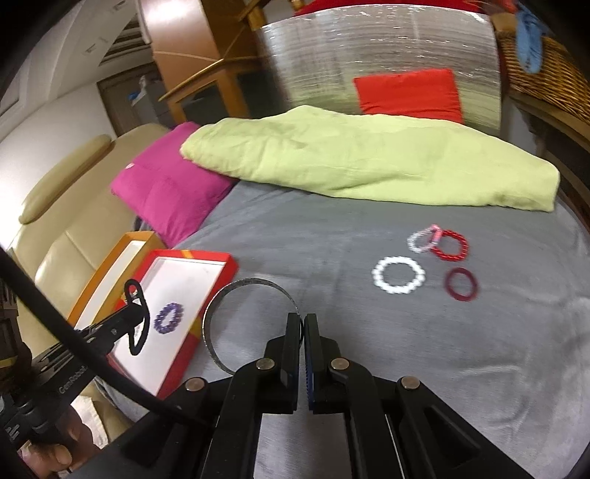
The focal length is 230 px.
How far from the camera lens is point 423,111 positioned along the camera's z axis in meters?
0.596

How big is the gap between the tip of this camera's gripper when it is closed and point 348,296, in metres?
0.168

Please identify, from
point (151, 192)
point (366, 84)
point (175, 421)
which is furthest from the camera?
point (366, 84)

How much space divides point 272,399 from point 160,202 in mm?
573

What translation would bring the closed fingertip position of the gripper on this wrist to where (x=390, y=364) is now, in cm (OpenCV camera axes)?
(9.6, 7.5, 7.7)

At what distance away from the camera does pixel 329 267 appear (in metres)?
0.327

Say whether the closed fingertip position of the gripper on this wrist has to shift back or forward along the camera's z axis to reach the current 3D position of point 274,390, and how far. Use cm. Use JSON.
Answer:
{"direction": "back", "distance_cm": 5.7}

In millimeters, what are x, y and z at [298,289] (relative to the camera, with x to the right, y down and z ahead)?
(0, 42, 314)

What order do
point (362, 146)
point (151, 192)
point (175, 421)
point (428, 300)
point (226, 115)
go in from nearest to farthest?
1. point (175, 421)
2. point (428, 300)
3. point (362, 146)
4. point (151, 192)
5. point (226, 115)

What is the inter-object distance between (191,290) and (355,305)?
271mm

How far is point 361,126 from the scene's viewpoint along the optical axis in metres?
0.522

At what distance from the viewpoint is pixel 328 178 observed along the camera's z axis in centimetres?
42.0

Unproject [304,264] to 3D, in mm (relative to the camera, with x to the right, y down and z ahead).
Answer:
(9, 7, 344)

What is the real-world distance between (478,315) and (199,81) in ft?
3.807

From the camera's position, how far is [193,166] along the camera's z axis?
1.701ft

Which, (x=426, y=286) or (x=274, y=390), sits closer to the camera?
(x=274, y=390)

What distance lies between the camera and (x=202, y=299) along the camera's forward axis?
0.338 metres

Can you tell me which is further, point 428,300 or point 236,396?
point 428,300

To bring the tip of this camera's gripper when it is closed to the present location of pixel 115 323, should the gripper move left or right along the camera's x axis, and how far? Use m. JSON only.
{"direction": "left", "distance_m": 0.149}

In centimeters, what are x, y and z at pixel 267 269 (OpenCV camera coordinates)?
(-5.0, 1.6, 35.6)

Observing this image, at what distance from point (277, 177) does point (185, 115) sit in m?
0.846

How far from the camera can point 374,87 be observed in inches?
25.69

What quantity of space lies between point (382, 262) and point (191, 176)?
499 millimetres

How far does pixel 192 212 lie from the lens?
50.9cm

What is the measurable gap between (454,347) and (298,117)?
70.1 cm

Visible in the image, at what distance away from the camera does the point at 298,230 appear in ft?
1.327

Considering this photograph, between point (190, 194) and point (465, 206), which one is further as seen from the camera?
point (190, 194)
